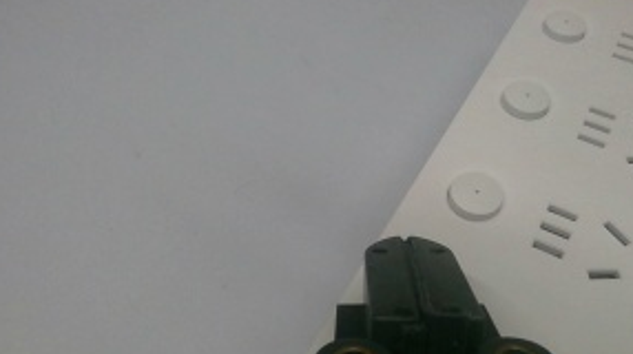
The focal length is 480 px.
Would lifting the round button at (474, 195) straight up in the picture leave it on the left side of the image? no
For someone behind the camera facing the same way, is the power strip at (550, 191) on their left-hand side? no
